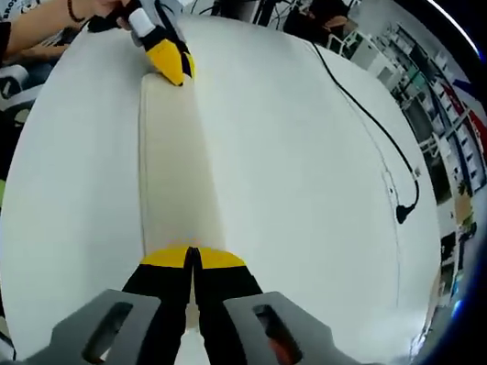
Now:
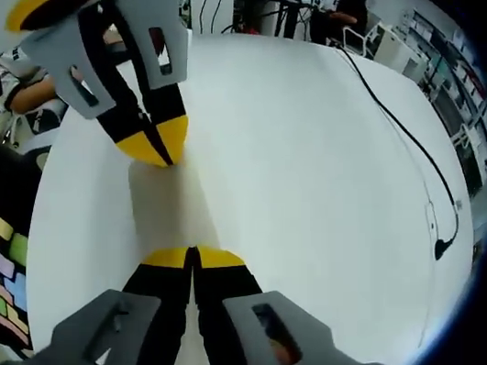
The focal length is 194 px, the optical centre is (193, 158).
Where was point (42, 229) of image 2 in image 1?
[26, 160]
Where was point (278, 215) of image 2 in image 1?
[244, 147]
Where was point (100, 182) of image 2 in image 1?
[89, 115]
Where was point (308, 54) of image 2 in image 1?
[279, 41]
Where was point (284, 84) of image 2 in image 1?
[254, 59]
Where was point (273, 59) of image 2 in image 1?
[247, 40]
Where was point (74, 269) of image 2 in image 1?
[56, 193]
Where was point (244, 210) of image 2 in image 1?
[215, 140]
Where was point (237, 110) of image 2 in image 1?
[212, 71]
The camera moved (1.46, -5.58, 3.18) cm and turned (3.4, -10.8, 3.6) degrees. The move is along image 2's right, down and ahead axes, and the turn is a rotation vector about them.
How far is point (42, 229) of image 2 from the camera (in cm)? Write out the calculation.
Match in image 1: (26, 160)
Lens distortion: too large to triangulate
Estimated depth ≈ 15.5 cm
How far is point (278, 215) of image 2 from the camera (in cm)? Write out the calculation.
Match in image 1: (244, 147)
Lens distortion: too large to triangulate
Estimated depth ≈ 15.7 cm
